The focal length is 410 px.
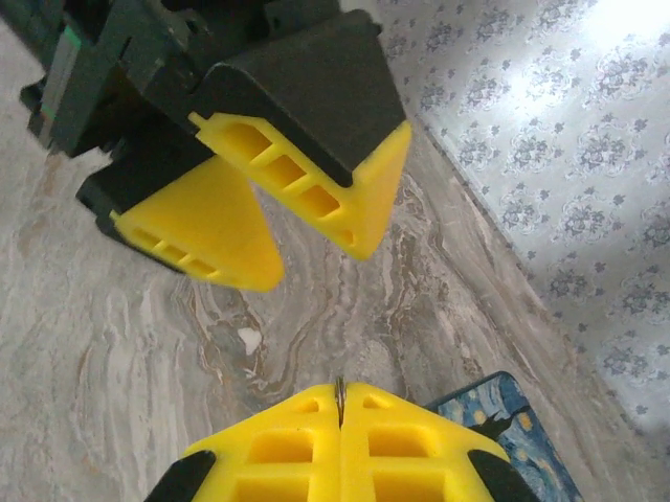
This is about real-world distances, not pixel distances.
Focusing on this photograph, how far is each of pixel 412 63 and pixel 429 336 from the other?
0.471 m

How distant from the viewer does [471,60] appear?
0.595m

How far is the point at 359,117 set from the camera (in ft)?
0.330

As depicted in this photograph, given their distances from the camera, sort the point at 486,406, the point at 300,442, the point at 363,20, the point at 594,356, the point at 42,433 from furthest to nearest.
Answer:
the point at 594,356
the point at 486,406
the point at 42,433
the point at 363,20
the point at 300,442

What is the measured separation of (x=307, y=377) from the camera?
0.327 meters

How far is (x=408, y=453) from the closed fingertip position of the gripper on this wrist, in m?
0.023

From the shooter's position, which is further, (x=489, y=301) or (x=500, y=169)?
(x=500, y=169)

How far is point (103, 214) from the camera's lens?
0.142m

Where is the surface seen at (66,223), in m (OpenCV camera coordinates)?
(-0.198, -0.021, 0.297)

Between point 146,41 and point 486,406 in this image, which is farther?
point 486,406

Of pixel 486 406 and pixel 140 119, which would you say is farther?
pixel 486 406

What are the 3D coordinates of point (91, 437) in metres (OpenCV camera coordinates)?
(-0.144, 0.110, 0.238)

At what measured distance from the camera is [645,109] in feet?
1.496

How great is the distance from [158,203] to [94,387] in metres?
0.172

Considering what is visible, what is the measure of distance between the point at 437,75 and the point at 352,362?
492 millimetres

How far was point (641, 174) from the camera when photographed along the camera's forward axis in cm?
46.9

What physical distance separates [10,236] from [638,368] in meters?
0.658

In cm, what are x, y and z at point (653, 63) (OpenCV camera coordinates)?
(34.8, -20.7, 44.4)

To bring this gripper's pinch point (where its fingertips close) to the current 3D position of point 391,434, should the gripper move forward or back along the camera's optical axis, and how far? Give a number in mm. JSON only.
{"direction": "back", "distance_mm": 21}

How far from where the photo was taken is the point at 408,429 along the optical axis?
0.234 feet

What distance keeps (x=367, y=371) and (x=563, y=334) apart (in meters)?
0.331

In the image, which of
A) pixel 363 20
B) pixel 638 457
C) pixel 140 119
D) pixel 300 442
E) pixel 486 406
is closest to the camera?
pixel 300 442

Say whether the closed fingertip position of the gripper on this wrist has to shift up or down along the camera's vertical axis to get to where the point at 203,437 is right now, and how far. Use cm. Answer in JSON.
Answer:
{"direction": "down", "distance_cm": 8.7}

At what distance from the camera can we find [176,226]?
147 mm

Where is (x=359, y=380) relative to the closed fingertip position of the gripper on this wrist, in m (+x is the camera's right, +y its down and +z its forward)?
(0.019, 0.075, 0.256)

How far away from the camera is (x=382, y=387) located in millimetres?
357

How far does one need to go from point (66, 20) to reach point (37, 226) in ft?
0.828
